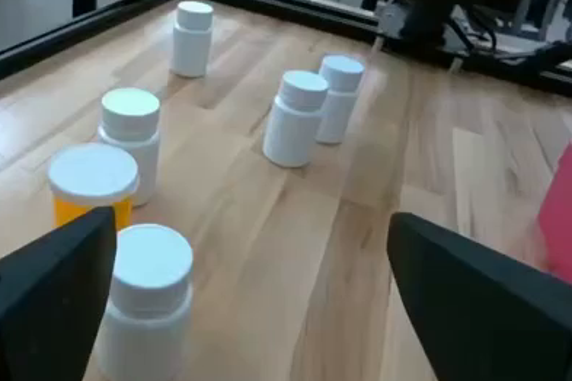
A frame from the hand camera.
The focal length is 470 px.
<question>For the pill bottle @ 92,169 to end up at the white bottle @ 293,125, does it shift right or left?</question>
<answer>right</answer>
<question>depth check: moving the pill bottle @ 92,169 to the white bottle @ 293,125, does it go closer to the camera or farther from it?</question>
<answer>farther</answer>
